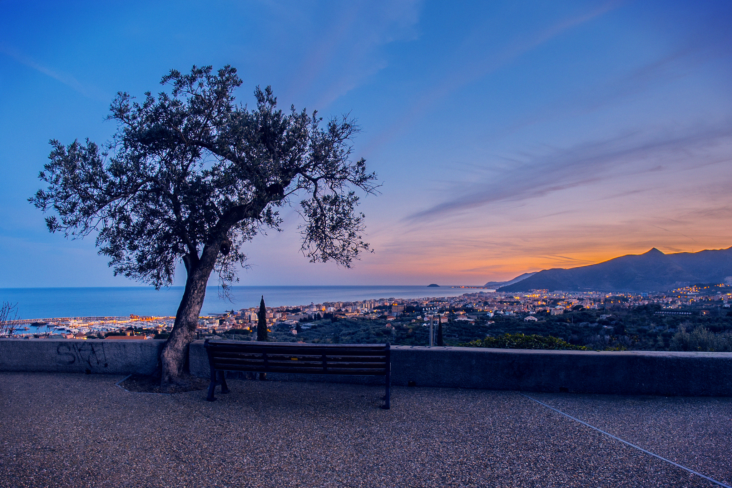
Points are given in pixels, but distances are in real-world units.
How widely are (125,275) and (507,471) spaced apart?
23.1 ft

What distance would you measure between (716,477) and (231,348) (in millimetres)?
5053

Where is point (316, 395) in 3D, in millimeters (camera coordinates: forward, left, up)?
(5047, 694, -2135)

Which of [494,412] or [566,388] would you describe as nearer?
[494,412]

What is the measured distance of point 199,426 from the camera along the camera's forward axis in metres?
3.90

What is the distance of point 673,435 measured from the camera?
373cm

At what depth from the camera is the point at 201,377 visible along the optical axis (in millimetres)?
5879

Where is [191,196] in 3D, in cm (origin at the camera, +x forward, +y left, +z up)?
(563, 275, 75)

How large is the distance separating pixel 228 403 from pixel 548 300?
26023 mm

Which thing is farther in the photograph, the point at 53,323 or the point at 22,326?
the point at 53,323

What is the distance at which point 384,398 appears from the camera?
4.93m

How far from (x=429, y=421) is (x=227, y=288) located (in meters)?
5.00

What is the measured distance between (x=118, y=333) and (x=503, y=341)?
32.2ft

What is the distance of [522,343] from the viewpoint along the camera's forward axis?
312 inches

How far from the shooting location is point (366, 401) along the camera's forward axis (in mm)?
4766

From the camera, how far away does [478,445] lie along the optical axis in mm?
3459

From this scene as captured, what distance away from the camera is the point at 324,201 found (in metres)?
6.75

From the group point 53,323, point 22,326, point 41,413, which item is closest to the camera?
point 41,413

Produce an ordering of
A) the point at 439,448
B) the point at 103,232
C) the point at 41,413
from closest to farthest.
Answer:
1. the point at 439,448
2. the point at 41,413
3. the point at 103,232

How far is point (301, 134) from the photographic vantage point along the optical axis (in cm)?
638

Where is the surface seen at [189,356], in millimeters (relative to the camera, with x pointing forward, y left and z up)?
(5938, 2937, -1877)

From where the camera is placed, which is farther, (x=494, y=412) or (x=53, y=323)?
(x=53, y=323)

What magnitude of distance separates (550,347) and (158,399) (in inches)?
289
